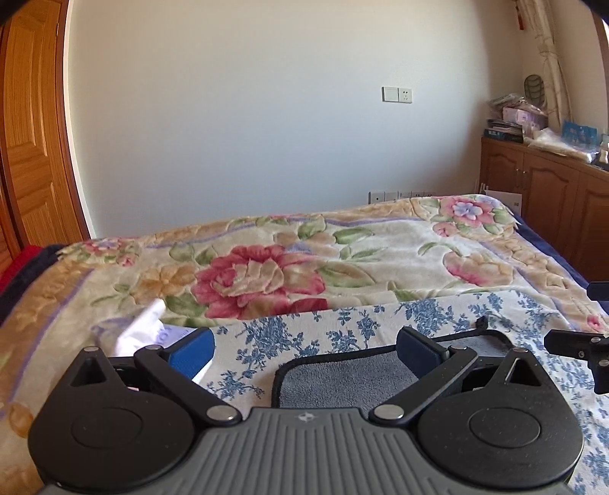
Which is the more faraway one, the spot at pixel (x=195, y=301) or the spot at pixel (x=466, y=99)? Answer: the spot at pixel (x=466, y=99)
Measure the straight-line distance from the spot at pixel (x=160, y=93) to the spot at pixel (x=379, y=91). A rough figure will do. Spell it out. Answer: four feet
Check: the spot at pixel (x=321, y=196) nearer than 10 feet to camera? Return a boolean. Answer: true
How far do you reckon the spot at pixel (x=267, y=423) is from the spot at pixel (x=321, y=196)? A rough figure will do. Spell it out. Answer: five feet
